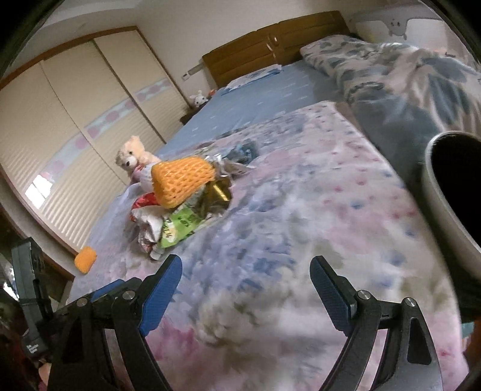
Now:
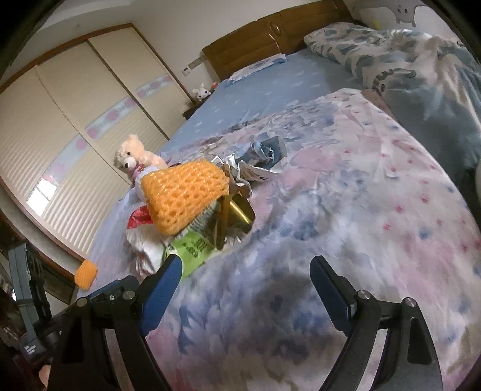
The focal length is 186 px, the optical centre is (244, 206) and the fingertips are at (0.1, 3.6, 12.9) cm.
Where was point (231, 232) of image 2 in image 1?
[214, 210]
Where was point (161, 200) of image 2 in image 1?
[166, 180]
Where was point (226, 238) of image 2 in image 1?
[211, 214]
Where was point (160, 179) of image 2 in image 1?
[166, 166]
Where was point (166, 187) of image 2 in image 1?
[171, 172]
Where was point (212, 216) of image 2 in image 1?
[201, 196]
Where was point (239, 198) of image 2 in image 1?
[222, 184]
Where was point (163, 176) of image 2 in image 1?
[168, 164]
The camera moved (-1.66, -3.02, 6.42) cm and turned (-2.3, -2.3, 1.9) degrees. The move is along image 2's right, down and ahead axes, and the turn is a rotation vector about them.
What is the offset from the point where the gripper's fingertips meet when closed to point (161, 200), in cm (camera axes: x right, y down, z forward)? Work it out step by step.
Same point in image 1: (166, 180)
Lens distortion: small
Corrected for the turn = (166, 180) rotated by (2.3, 2.3, -1.9) degrees = (173, 175)
Shift in y = 175 - 200 = -25 px
Pixels from centre = 175 - 206 = -31 px
Depth = (focal length * move down - pixels from centre * move ahead) / shift = (186 * (-3.02) - (-31) * 6.42) / (-25) = (-561.72 - (-199.02)) / (-25) = -362.7 / (-25) = 14.5 cm
Right of the camera ≈ -7.0 cm
Down from the camera ≈ -0.5 cm
From the fingertips = (right, down, depth) - fingertips = (-7.0, -0.5, 14.5) - (0.1, 3.6, 12.9) = (-7.1, -4.1, 1.6) cm
Between the fingers? no
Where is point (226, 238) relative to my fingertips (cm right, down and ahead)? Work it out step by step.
Same point in image 1: (211, 214)
Lens distortion: small
Corrected for the turn = (211, 214) rotated by (2.3, 2.3, -1.9) degrees = (219, 207)
Shift in y = 207 - 238 = -31 px
Pixels from centre = 207 - 206 = 1 px
Depth = (focal length * move down - pixels from centre * move ahead) / shift = (186 * (-3.02) - 1 * 6.42) / (-31) = (-561.72 - 6.42) / (-31) = -568.14 / (-31) = 18.3 cm
Right of the camera = (x - centre x) * depth / focal length = (226 - 244) * 18.3 / 186 = -1.8 cm
Down from the camera = (y - centre y) * depth / focal length = (238 - 206) * 18.3 / 186 = 3.1 cm
From the fingertips = (right, down, depth) - fingertips = (-1.8, 3.1, 18.3) - (0.1, 3.6, 12.9) = (-1.9, -0.5, 5.4) cm
Between the fingers? no
